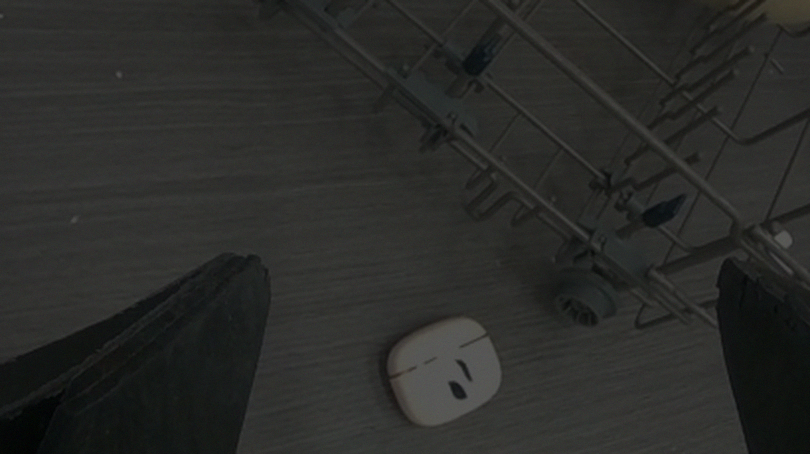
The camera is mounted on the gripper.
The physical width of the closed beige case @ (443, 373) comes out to 5cm.
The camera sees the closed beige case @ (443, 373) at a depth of 36cm.
